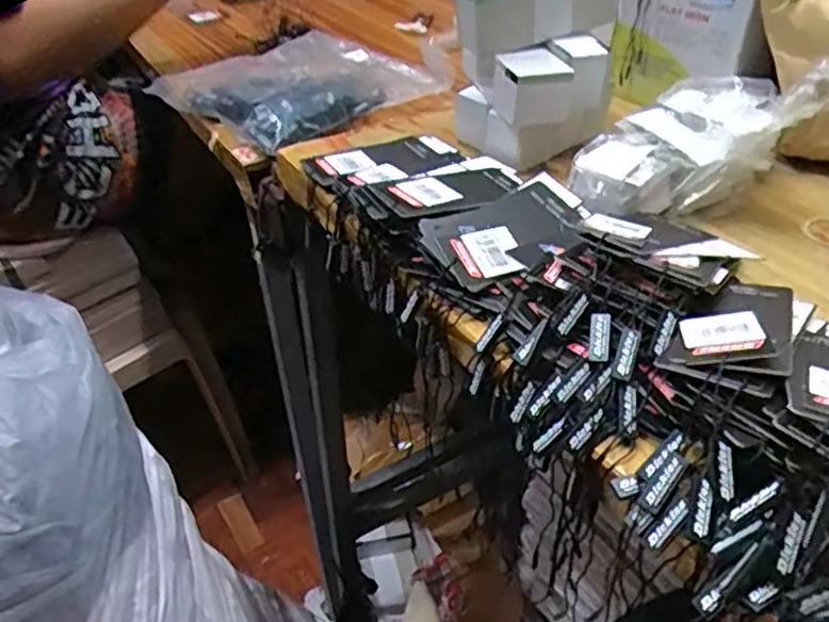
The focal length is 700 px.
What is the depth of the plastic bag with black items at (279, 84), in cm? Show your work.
Endpoints: (145, 90), (448, 78)
Actual size ≈ 31.3 cm
Apparent size = √((448 − 145)² + (90 − 78)²) = 303 px
Depth = focal length × actual size / apparent size = 700 × 31.3 / 303 = 72.3 cm
